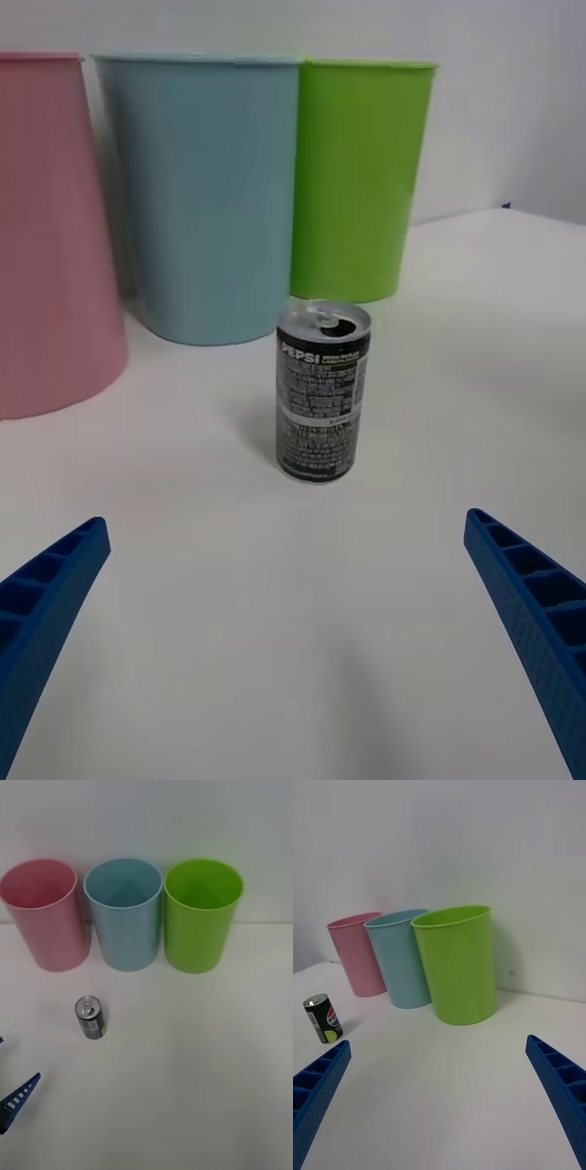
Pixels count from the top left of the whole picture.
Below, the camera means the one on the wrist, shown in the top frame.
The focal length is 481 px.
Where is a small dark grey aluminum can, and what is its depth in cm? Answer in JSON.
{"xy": [323, 391], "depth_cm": 26.2}
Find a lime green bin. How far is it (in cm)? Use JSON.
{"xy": [359, 175], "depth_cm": 45.2}
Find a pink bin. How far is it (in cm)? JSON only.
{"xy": [48, 233], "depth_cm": 30.1}
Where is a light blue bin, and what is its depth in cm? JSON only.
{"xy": [202, 196], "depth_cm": 36.9}
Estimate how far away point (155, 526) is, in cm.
27.2
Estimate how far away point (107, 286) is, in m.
0.364
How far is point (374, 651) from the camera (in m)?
0.210
